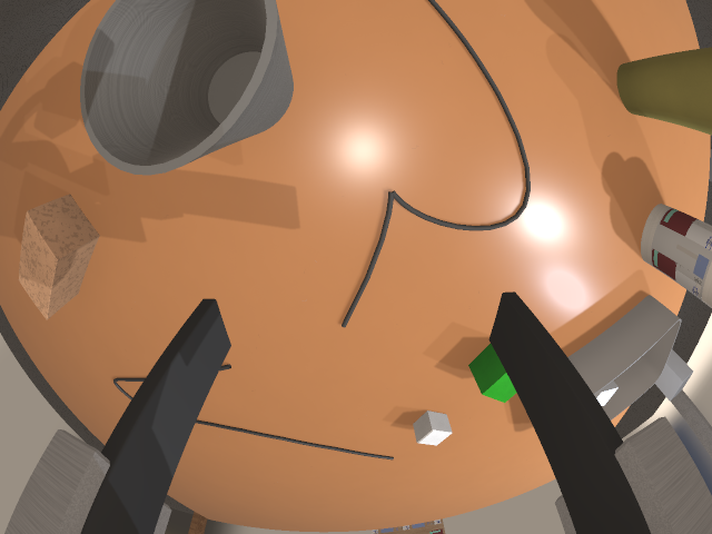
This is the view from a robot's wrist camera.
> Say which is more distant from the camera: the box at (55, 253) or the cube at (432, 428).
the cube
> Any idea how far the bin at (625, 350) is from the box at (55, 253)?
about 50.6 centimeters
> distance from camera to the block at (492, 376)?
about 19.2 centimeters
> At what distance from the camera does the cup at (183, 80) appear?
about 10.1 centimeters
> What is the depth value of the bin at (625, 350)?
about 18.7 centimeters
